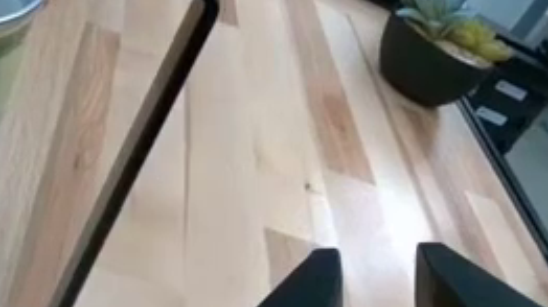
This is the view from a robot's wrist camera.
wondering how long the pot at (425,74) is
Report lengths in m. 0.085 meters
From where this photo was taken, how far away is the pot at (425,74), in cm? 57.6 centimeters
